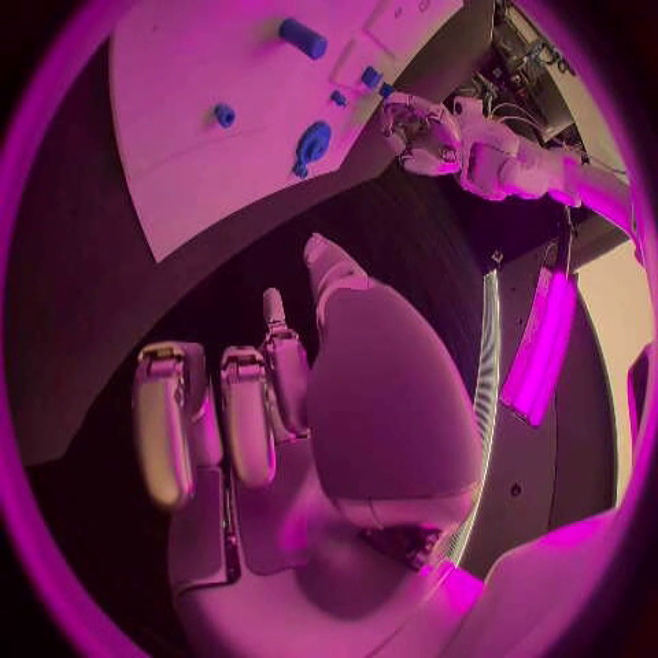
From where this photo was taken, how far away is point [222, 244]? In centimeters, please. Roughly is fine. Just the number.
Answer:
27
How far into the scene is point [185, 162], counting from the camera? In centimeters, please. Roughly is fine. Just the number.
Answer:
11
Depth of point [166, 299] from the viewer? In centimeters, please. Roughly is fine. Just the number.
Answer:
23
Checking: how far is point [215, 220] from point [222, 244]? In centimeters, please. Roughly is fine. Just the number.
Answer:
7
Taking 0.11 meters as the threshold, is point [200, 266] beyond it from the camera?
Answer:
yes
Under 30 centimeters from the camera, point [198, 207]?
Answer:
yes
